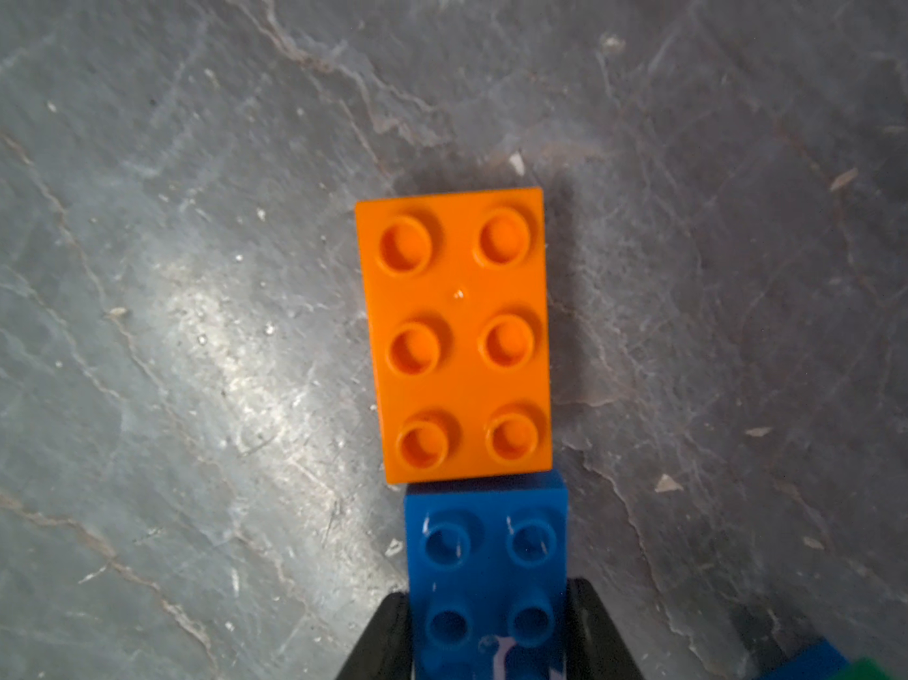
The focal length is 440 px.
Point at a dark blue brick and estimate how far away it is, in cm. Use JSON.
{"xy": [490, 542], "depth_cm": 8.6}
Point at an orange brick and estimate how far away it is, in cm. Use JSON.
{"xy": [458, 332], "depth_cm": 7.7}
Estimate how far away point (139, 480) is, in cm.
10.0
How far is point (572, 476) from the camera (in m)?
0.10
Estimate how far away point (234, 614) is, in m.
0.11
